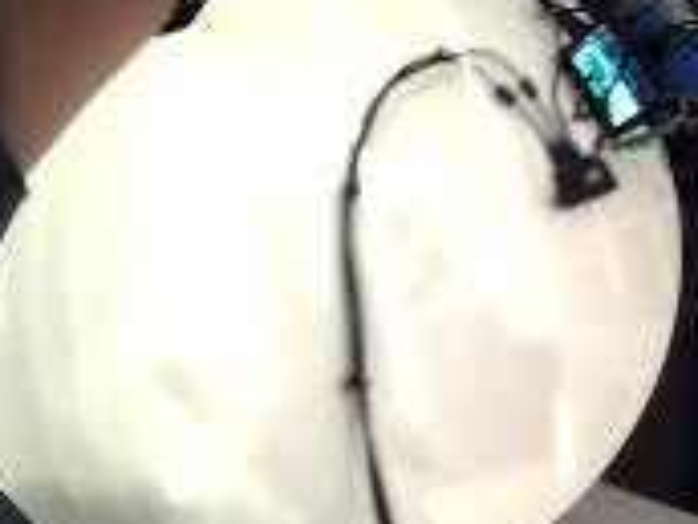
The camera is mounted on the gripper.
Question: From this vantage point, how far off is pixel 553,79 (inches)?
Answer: 11.6 inches

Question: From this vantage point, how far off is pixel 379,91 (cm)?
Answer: 25.1 centimetres

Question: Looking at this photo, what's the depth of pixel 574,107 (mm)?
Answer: 296 millimetres

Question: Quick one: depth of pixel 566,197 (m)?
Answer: 0.255 metres

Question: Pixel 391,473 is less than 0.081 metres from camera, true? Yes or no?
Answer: no

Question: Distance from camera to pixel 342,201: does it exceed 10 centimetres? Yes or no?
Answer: yes

